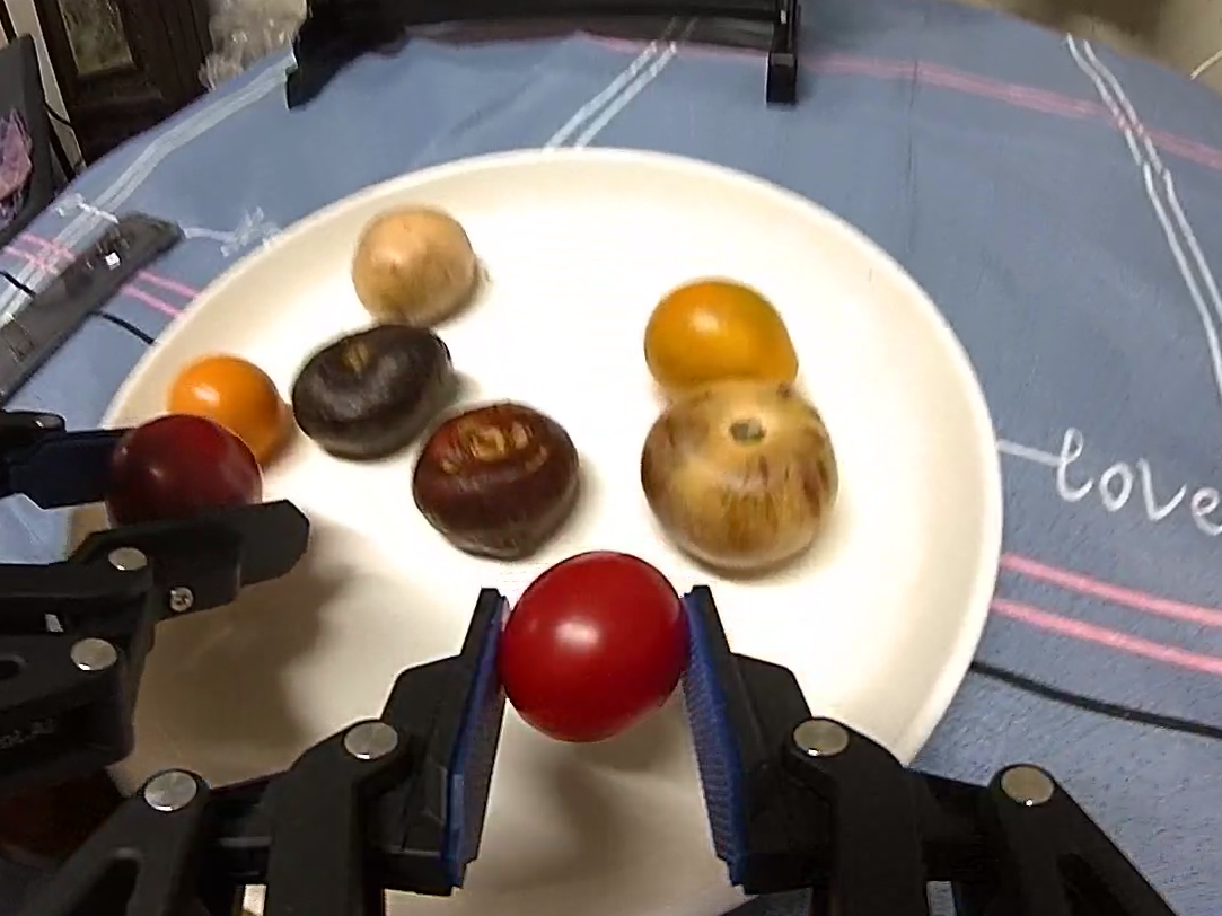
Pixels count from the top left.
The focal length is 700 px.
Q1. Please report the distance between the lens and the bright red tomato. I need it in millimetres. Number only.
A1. 100

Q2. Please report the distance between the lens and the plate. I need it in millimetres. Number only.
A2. 117

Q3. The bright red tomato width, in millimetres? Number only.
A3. 32

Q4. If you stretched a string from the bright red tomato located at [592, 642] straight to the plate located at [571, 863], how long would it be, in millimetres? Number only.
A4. 56

